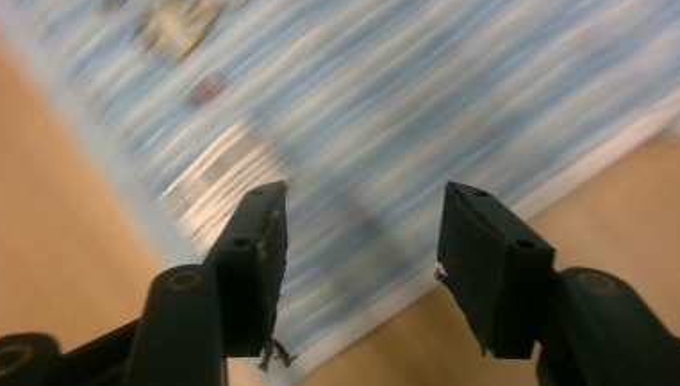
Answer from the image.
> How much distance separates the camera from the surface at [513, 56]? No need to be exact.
The camera is 14 centimetres from the surface at [513, 56].
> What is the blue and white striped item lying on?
It is lying on a tan, wood-coloured surface.
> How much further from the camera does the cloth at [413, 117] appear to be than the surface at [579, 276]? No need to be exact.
Around 7 centimetres, I think.
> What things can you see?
A blue and white striped sheet-like item, a tan surface, and black gripper fingers.
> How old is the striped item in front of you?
I can't tell its age from this photo.
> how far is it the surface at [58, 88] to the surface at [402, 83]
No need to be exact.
Close to 13 centimetres.
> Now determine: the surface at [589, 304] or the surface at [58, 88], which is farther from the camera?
The surface at [58, 88] is farther.
